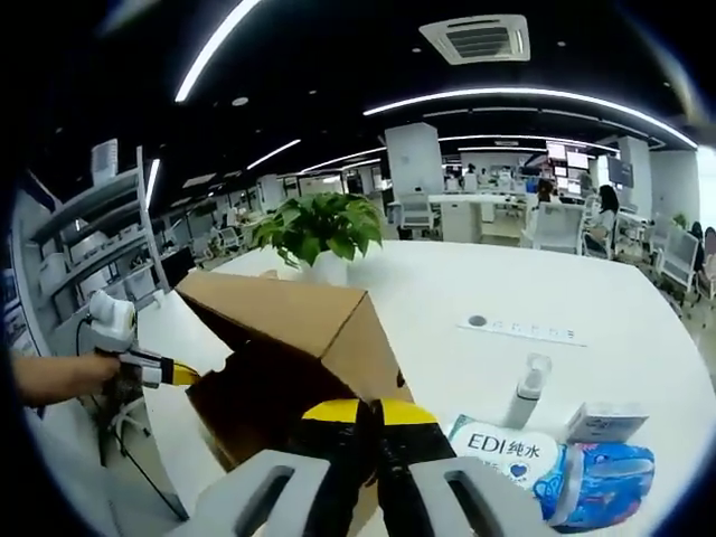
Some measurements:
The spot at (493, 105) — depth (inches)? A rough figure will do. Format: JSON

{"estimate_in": 130}

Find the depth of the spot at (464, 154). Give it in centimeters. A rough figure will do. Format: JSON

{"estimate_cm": 524}

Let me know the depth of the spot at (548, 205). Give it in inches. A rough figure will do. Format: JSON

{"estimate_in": 53}

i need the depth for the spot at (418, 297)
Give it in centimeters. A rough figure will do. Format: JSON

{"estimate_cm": 60}

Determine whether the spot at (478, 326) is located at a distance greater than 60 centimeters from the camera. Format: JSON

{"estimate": false}

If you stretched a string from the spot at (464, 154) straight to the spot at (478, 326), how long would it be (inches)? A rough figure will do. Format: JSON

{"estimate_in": 253}

